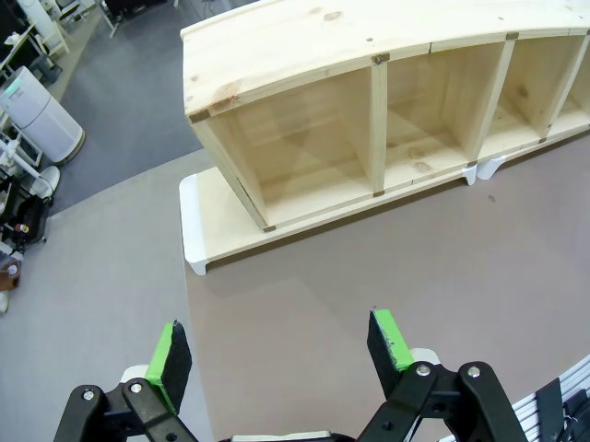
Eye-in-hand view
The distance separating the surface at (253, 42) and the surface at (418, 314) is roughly 46 cm.
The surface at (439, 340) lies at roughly 47 cm from the camera.
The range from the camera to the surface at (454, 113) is 52 cm.
